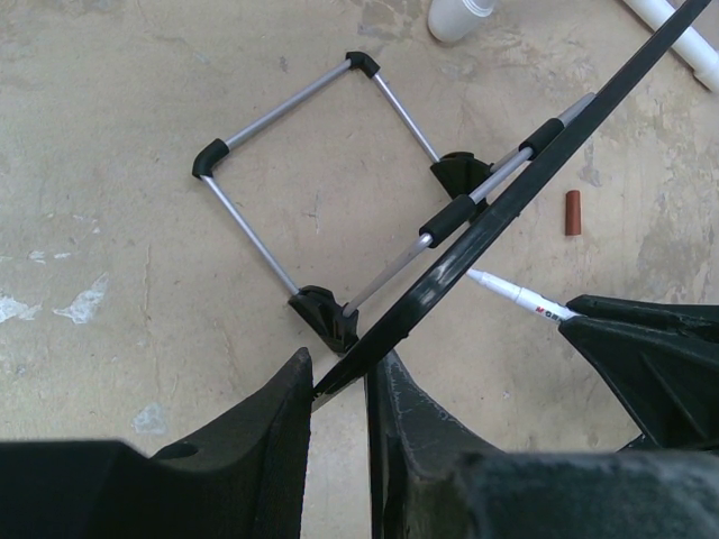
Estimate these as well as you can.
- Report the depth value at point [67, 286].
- 249mm.
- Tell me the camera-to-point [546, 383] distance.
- 393mm.
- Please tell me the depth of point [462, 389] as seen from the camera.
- 353mm.
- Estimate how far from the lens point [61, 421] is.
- 240mm.
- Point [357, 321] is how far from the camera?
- 318mm.
